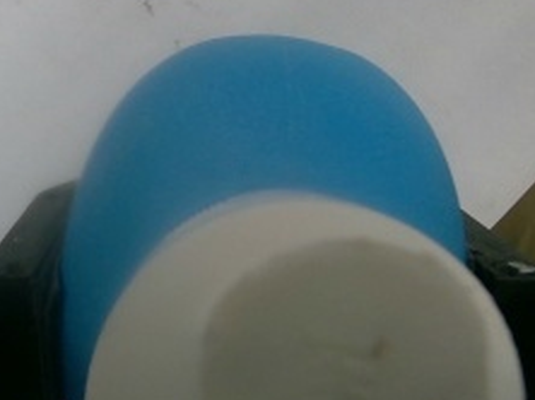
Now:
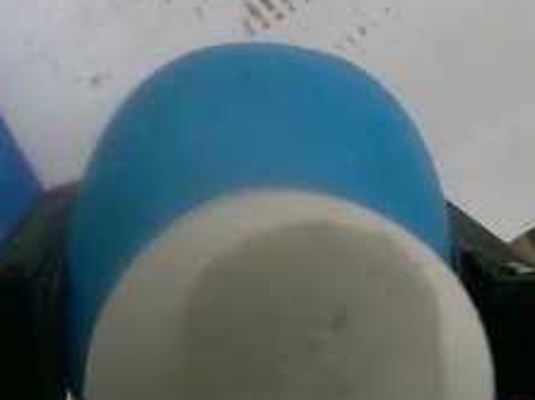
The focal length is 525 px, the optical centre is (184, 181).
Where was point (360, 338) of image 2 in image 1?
moved
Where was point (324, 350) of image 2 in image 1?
moved
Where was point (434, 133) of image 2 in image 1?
[398, 54]
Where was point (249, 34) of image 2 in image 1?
out of view
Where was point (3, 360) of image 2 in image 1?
on the gripper
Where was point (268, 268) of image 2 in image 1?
moved
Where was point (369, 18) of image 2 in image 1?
out of view
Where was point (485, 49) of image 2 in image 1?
out of view
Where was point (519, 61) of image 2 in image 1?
out of view
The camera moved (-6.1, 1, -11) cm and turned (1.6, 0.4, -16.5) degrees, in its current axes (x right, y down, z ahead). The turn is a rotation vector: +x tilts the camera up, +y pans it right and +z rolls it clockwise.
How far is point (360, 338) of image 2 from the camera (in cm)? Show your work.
Same point in image 1: it moved, so can't triangulate
Estimated depth ≈ 5.8 cm
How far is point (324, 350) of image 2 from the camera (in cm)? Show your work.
Same point in image 1: it moved, so can't triangulate
Estimated depth ≈ 5.8 cm
